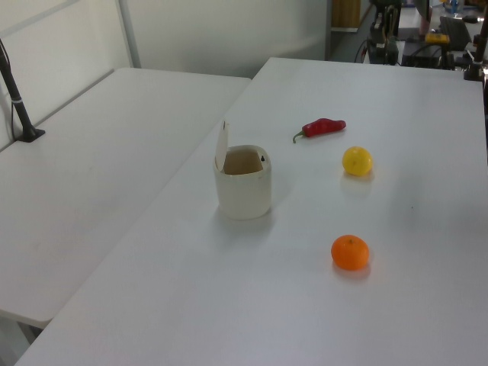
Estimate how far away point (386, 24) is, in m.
1.034
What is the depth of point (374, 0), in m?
1.000
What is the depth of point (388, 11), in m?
1.018
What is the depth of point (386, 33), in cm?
104.7
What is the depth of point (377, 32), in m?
1.014
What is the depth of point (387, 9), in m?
1.009
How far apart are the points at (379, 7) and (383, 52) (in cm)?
11.3
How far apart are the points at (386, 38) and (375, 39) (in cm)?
2.7
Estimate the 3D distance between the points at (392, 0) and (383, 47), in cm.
11.5
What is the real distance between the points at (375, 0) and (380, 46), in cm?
11.4
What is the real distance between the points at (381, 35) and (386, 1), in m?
0.069
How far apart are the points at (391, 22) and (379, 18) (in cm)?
5.6
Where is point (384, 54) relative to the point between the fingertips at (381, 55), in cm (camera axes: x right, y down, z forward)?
0.3, 0.2, -1.3
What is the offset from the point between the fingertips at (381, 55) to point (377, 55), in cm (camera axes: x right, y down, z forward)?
-1.2, 0.3, -0.9
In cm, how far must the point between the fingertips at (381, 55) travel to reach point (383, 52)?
1.5
